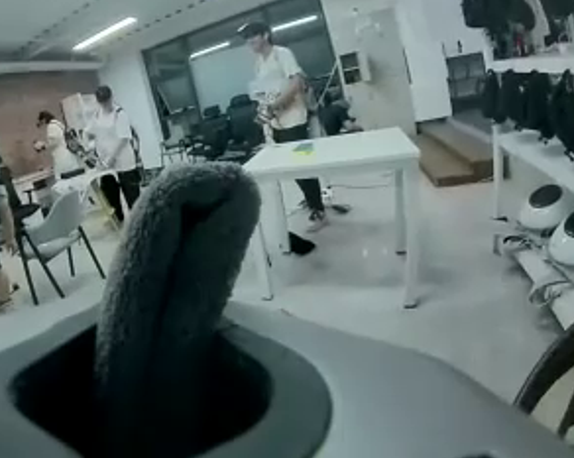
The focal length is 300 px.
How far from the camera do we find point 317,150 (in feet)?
5.17

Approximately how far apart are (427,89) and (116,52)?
518.9 cm

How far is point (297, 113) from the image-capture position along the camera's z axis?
2.20 m

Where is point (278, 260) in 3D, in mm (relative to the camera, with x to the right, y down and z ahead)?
(-56, 214, 2145)

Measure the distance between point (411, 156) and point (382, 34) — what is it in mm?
3385

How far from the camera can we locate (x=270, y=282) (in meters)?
1.75

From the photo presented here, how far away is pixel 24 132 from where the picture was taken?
3.18 m

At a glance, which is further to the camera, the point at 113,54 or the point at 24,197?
the point at 113,54

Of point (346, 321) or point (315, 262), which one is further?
point (315, 262)

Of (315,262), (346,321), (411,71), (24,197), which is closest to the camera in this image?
(346,321)

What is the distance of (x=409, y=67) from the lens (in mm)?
3853

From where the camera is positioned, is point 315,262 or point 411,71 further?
point 411,71

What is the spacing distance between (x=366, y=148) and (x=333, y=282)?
0.80m

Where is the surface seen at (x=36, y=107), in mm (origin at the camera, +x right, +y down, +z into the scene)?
(-3960, -1870, 3323)

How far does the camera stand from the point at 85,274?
207.2 centimetres

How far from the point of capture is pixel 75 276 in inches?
80.58

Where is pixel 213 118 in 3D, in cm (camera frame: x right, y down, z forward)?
(-111.2, -176.6, 451.8)

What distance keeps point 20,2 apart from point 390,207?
4.36m

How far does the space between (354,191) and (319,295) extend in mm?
1547

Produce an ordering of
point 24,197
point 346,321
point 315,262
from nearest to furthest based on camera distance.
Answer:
point 346,321
point 315,262
point 24,197

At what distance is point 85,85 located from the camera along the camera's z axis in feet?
13.96

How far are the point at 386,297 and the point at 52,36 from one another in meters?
4.97

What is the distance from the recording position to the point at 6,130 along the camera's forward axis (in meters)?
2.87
